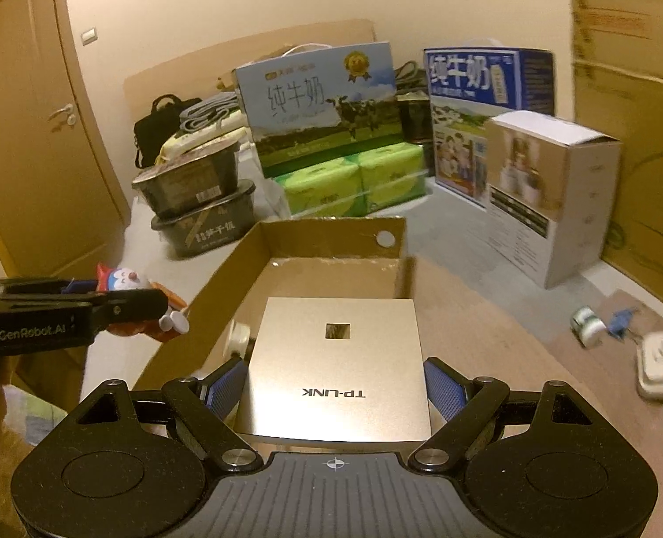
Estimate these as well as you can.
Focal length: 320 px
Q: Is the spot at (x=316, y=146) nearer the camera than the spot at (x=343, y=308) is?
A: nope
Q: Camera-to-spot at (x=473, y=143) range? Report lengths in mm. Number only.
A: 478
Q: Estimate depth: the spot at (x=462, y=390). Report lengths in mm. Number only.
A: 92
